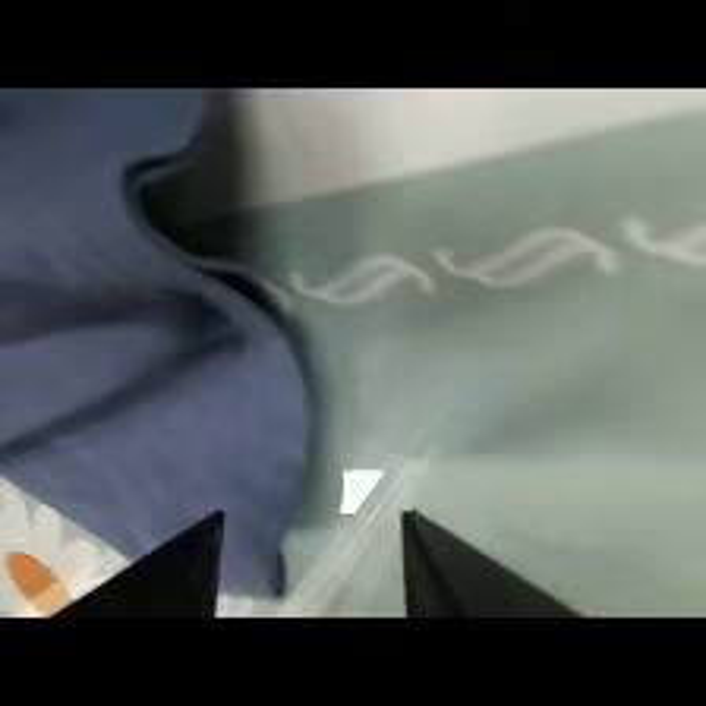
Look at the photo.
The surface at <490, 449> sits 18.1 centimetres from the camera.
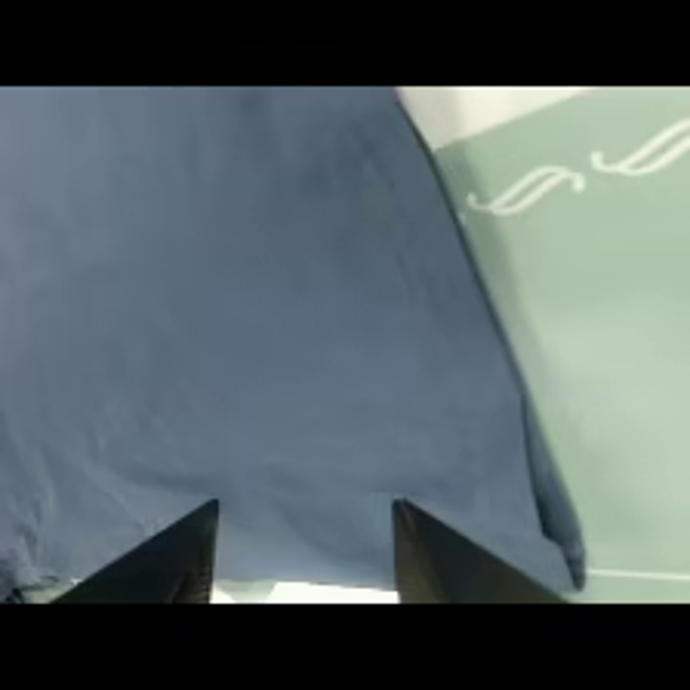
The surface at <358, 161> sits 22.4 centimetres from the camera.
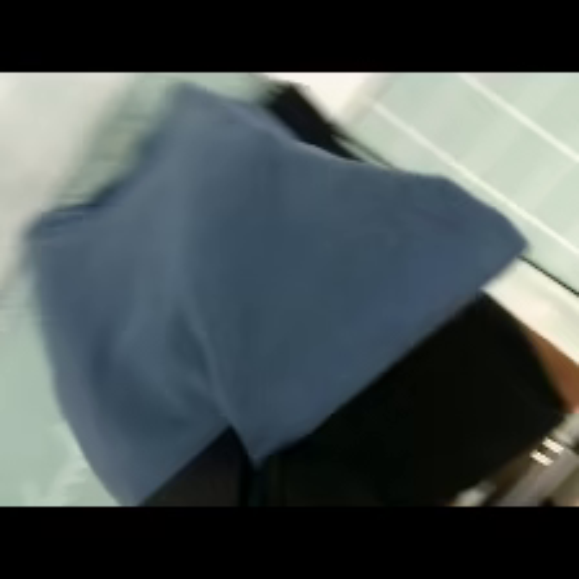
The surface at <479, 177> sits 48.2 centimetres from the camera.
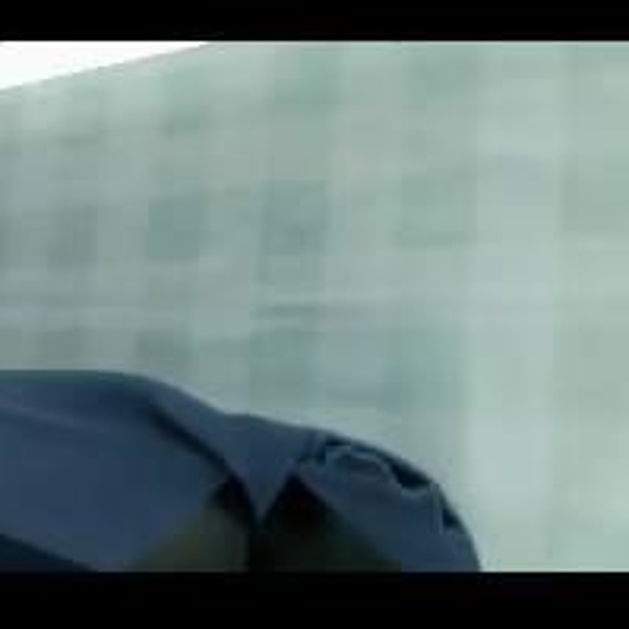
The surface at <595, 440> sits 33.5 centimetres from the camera.
